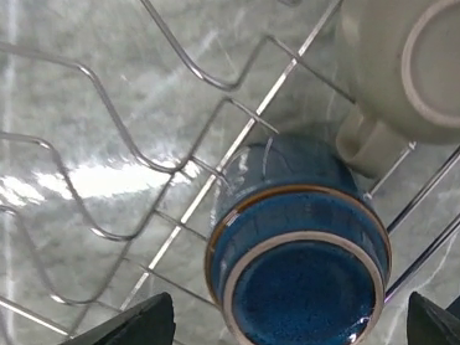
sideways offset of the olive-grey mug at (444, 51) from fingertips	Right by 5 centimeters
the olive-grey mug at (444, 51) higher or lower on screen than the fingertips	Higher
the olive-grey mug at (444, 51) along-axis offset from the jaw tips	5 centimeters
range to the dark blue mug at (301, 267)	15 centimeters
